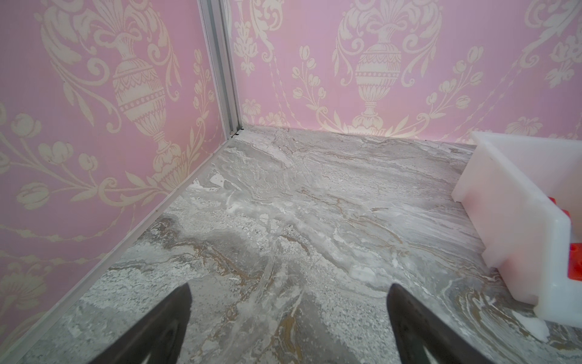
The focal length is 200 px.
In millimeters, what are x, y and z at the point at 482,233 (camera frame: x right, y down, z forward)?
(210, 56, 222)

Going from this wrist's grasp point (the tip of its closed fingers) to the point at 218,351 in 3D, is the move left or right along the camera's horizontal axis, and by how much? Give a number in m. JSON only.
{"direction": "left", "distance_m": 0.052}

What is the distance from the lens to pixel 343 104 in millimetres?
450

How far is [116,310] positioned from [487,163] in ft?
1.249

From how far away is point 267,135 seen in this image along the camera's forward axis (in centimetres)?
44.0

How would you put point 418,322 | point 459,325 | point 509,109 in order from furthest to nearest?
1. point 509,109
2. point 459,325
3. point 418,322

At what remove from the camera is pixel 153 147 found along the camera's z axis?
32.5 centimetres

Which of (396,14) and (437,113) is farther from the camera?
(437,113)

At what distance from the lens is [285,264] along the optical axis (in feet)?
0.681

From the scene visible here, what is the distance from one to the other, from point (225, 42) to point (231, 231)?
381 mm

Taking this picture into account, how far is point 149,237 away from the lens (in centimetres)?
23.6

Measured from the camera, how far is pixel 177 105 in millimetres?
363

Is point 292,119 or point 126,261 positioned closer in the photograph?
point 126,261

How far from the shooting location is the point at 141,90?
0.965 feet

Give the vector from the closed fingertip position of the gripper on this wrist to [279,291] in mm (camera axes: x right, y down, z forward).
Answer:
(-8, 45, 92)

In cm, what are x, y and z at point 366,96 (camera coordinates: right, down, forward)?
(16.3, -16.1, 42.8)

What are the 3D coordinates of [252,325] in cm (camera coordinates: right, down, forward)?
(-3.0, 11.2, 16.6)

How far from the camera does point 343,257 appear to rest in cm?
21.2

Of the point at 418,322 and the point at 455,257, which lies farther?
the point at 455,257

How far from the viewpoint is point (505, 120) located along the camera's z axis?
39.0 cm

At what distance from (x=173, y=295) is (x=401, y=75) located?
46.8 centimetres

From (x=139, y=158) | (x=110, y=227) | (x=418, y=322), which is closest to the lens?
(x=418, y=322)

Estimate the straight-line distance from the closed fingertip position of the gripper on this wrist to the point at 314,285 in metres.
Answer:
0.108

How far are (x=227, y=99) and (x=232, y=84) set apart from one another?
0.109ft

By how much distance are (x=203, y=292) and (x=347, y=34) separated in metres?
0.442

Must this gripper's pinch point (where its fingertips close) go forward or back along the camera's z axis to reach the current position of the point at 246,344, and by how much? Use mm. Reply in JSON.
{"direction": "forward", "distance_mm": 62}

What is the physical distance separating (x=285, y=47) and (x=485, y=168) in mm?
383
